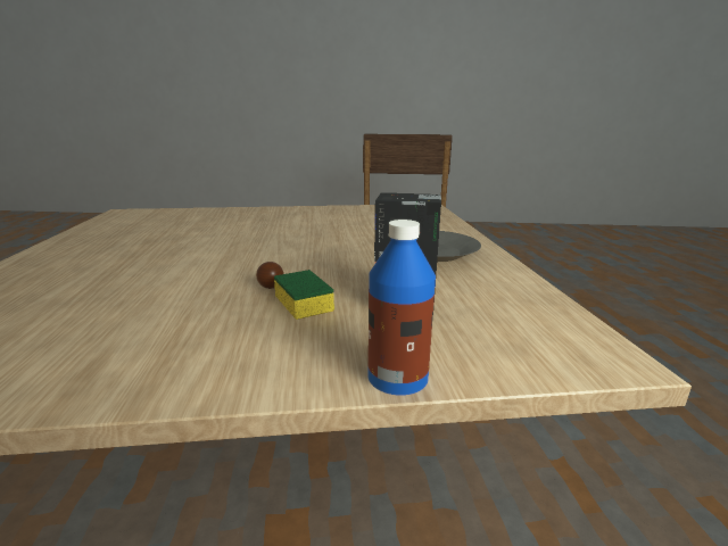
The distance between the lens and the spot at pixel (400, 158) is 202 cm.
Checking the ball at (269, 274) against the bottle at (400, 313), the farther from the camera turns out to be the ball.
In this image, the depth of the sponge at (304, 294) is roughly 60 cm.
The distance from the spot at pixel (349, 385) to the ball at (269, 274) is 29 cm.
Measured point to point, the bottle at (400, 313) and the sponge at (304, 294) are 23 cm apart.
